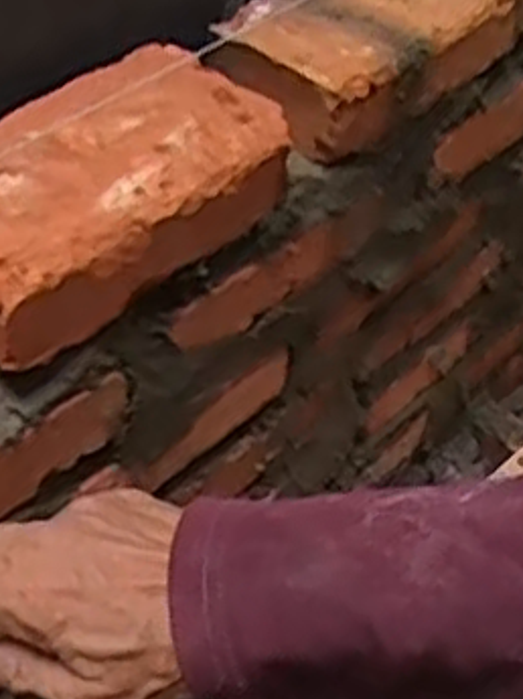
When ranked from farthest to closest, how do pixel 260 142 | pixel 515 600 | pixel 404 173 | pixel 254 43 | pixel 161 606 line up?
pixel 404 173 → pixel 254 43 → pixel 260 142 → pixel 161 606 → pixel 515 600

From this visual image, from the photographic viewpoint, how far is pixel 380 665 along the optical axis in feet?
1.319

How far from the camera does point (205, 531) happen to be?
1.422ft

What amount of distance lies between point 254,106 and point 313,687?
0.303 m

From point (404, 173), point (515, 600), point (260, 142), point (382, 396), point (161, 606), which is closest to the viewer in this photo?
point (515, 600)

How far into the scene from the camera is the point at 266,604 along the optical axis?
1.334 ft

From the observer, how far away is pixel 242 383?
664 millimetres

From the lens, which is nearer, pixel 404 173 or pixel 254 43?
pixel 254 43

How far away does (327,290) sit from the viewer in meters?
0.701

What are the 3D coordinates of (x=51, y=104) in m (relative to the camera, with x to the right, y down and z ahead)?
(-0.099, -0.116, 0.579)

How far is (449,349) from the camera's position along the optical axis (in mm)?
910

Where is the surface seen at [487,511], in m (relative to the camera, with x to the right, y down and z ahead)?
(0.080, 0.057, 0.396)

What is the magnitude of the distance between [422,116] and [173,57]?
151mm

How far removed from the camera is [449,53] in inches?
26.04

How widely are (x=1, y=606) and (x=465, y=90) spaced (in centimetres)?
43.3

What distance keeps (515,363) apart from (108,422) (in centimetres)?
58.2

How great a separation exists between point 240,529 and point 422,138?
34.2 cm

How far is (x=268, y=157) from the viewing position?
571mm

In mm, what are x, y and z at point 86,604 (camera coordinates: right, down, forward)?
(-64, 93, 416)

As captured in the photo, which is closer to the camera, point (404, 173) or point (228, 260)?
point (228, 260)

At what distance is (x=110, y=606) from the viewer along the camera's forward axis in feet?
1.370

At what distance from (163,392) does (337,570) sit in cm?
22.6

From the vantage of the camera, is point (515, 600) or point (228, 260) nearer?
point (515, 600)
